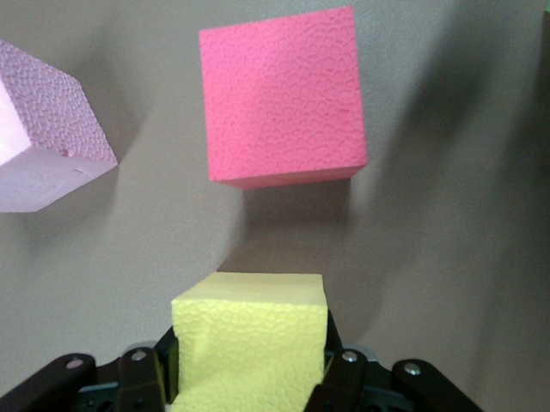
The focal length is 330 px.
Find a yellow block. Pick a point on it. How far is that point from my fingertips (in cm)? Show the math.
Where the fingertips would meet: at (256, 335), depth ≈ 16.4 cm
Yellow block: at (251, 330), depth ≈ 12.1 cm
Forward = object depth - fingertip depth = 12.1 - 16.4 = -4.3 cm
Right of the fingertips ≈ 0.1 cm
Down from the fingertips ≈ -1.8 cm
Total distance = √(forward² + right² + down²) = √((-4.3)² + 0.1² + (-1.8)²) = 4.7 cm
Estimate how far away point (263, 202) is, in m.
0.186
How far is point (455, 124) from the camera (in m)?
0.172
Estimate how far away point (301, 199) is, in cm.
18.3
